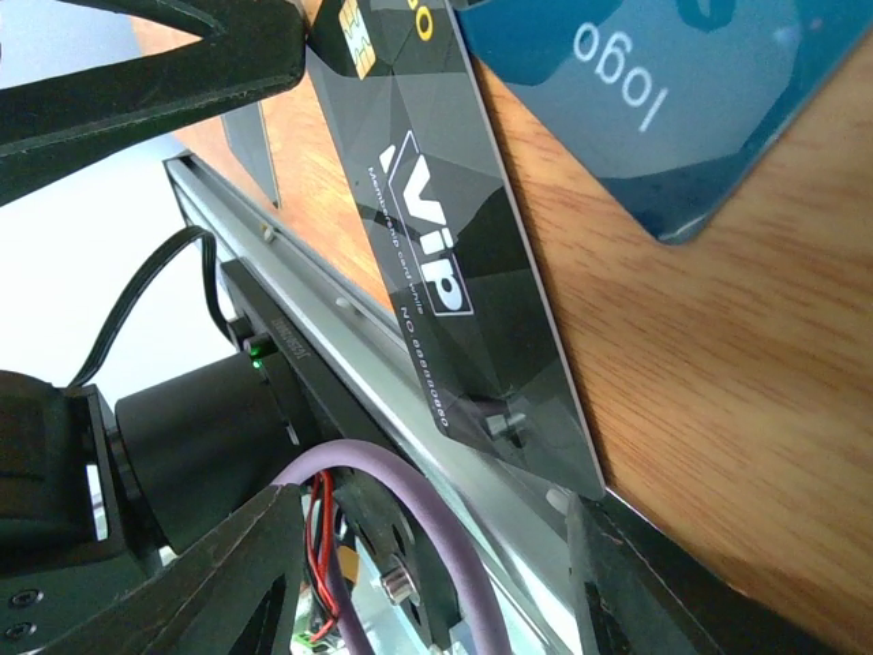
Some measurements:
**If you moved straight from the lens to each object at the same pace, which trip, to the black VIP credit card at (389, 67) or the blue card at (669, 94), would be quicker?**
the blue card

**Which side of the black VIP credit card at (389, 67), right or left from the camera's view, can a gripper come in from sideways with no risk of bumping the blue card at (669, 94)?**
left

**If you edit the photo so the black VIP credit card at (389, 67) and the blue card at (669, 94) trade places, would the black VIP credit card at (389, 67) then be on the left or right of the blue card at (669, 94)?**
right

